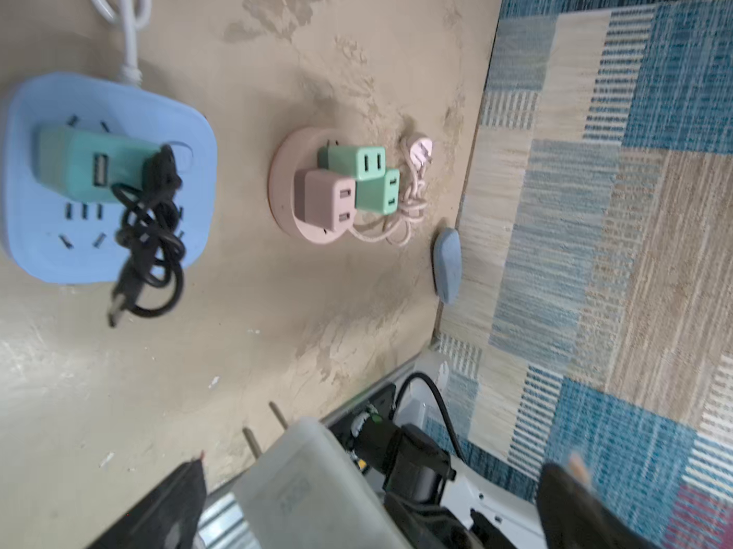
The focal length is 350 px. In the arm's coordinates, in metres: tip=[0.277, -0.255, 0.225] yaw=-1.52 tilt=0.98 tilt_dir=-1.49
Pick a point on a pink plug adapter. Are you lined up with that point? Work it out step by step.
Pink plug adapter: at (324, 189)
Where the gripper would land if lowered vertically: (79, 243)
Offset right in the image ≈ 0.158 m
Offset up in the image ≈ -0.006 m, after correcting for the viewing angle (in raw pixels, the point is above the landing spot)
Image right, in the arm's axes = (cos(yaw), sin(yaw)) = (cos(-1.52), sin(-1.52)) = (0.051, -0.999)
Image up, in the arm's axes = (-sin(yaw), cos(yaw)) = (0.999, 0.051)
Move = offset right × image right + offset up × image up = 0.158 × (0.051, -0.999) + (-0.006) × (0.999, 0.051) = (0.002, -0.158) m
Goal = tip + move = (0.277, -0.255) + (0.002, -0.158) = (0.279, -0.413) m
Length of the move = √(0.002² + (-0.158)²) = 0.158 m
Lined up (within 0.02 m)? 0.158 ≥ 0.02, so no
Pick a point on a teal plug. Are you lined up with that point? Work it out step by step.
Teal plug: at (87, 161)
Where the gripper would land if lowered vertically: (79, 243)
Offset right in the image ≈ 0.006 m
Offset up in the image ≈ 0.047 m
Image right, in the arm's axes = (cos(yaw), sin(yaw)) = (cos(-1.52), sin(-1.52)) = (0.051, -0.999)
Image up, in the arm's axes = (-sin(yaw), cos(yaw)) = (0.999, 0.051)
Move = offset right × image right + offset up × image up = 0.006 × (0.051, -0.999) + 0.047 × (0.999, 0.051) = (0.047, -0.004) m
Goal = tip + move = (0.277, -0.255) + (0.047, -0.004) = (0.324, -0.259) m
Length of the move = √(0.047² + (-0.004)²) = 0.047 m
Lined up (within 0.02 m)? 0.047 ≥ 0.02, so no
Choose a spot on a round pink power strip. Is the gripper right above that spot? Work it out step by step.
Round pink power strip: at (296, 155)
Where the gripper would land if lowered vertically: (79, 243)
Offset right in the image ≈ 0.159 m
Offset up in the image ≈ 0.017 m
Image right, in the arm's axes = (cos(yaw), sin(yaw)) = (cos(-1.52), sin(-1.52)) = (0.051, -0.999)
Image up, in the arm's axes = (-sin(yaw), cos(yaw)) = (0.999, 0.051)
Move = offset right × image right + offset up × image up = 0.159 × (0.051, -0.999) + 0.017 × (0.999, 0.051) = (0.025, -0.158) m
Goal = tip + move = (0.277, -0.255) + (0.025, -0.158) = (0.302, -0.413) m
Length of the move = √(0.025² + (-0.158)²) = 0.160 m
Lined up (within 0.02 m)? 0.160 ≥ 0.02, so no
